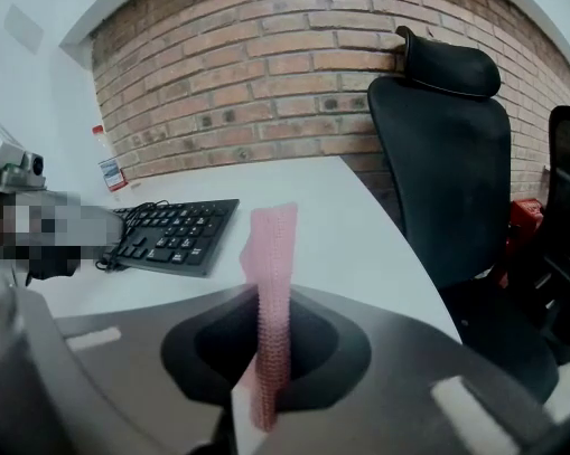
depth difference (the point at <155, 123> farther than the point at <412, 280>):
279 millimetres.
depth difference (the point at <202, 50> farther than the point at <175, 250>):
124 millimetres.
depth difference (the point at <319, 141> farther than the point at <347, 189>):
159 millimetres.
true distance the point at <412, 280> to the point at <175, 250>:
234 millimetres.
